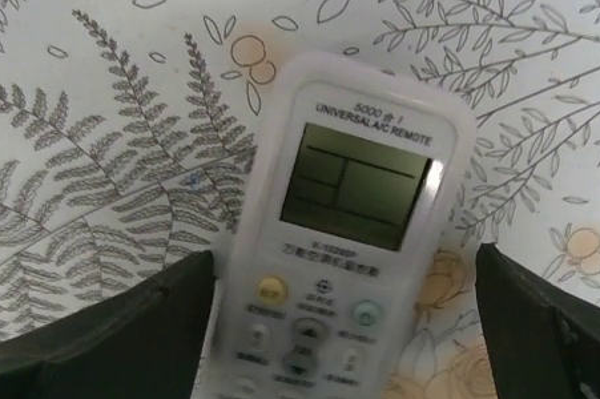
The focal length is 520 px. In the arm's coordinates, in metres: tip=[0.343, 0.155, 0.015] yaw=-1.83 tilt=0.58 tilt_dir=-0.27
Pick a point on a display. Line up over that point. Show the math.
Display: pixel (355, 186)
Going straight down, the gripper lands at: (344, 263)
Error right in the picture ≈ 0.003 m
Error up in the picture ≈ 0.028 m
Picture right, in the arm's axes = (cos(yaw), sin(yaw)) = (cos(-1.83), sin(-1.83)) = (-0.256, -0.967)
Picture up, in the arm's axes = (-sin(yaw), cos(yaw)) = (0.967, -0.256)
Move = error right × picture right + error up × picture up = 0.003 × (-0.256, -0.967) + 0.028 × (0.967, -0.256) = (0.026, -0.010) m
New position = tip + move = (0.343, 0.155) + (0.026, -0.010) = (0.369, 0.145) m
Length of the move = √(0.026² + (-0.010)²) = 0.028 m
Lined up to begin with (within 0.02 m)? 0.028 ≥ 0.02, so no
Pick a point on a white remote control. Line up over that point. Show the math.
White remote control: pixel (365, 149)
Going straight down, the gripper lands at: (344, 263)
Error right in the picture ≈ 0.005 m
Error up in the picture ≈ 0.036 m
Picture right, in the arm's axes = (cos(yaw), sin(yaw)) = (cos(-1.83), sin(-1.83)) = (-0.256, -0.967)
Picture up, in the arm's axes = (-sin(yaw), cos(yaw)) = (0.967, -0.256)
Move = error right × picture right + error up × picture up = 0.005 × (-0.256, -0.967) + 0.036 × (0.967, -0.256) = (0.034, -0.014) m
New position = tip + move = (0.343, 0.155) + (0.034, -0.014) = (0.377, 0.141) m
Length of the move = √(0.034² + (-0.014)²) = 0.037 m
Lined up to begin with (within 0.02 m)? 0.037 ≥ 0.02, so no
